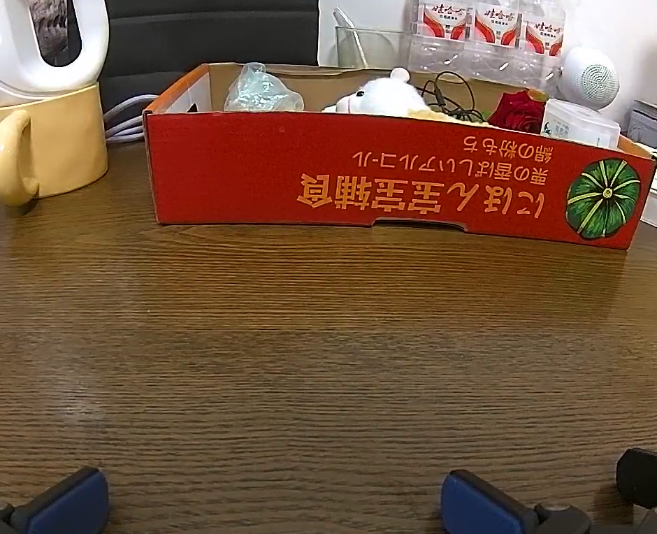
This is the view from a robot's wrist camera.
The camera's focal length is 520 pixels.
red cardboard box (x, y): (371, 182)
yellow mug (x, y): (49, 143)
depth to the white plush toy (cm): 35
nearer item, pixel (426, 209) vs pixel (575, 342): pixel (575, 342)
